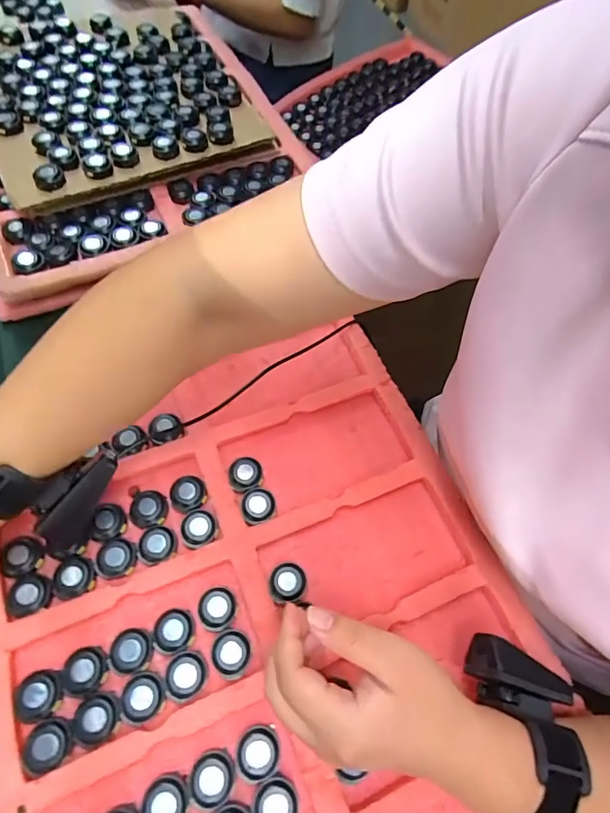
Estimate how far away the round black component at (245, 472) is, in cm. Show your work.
Endpoints: (244, 457), (244, 491)
Physical size ≈ 3.0 cm
Size in pixels = 491 − 457 = 34 px
Focal length ≈ 450 px
Depth = focal length × physical size / size in pixels = 450 × 3.0 / 34 = 39.7 cm
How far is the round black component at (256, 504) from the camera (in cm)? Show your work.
Endpoints: (258, 488), (258, 523)
Physical size ≈ 3.1 cm
Size in pixels = 523 − 488 = 35 px
Depth = focal length × physical size / size in pixels = 450 × 3.1 / 35 = 39.9 cm
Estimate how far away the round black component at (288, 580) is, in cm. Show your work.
Endpoints: (286, 562), (286, 603)
Physical size ≈ 3.1 cm
Size in pixels = 603 − 562 = 41 px
Depth = focal length × physical size / size in pixels = 450 × 3.1 / 41 = 34.0 cm
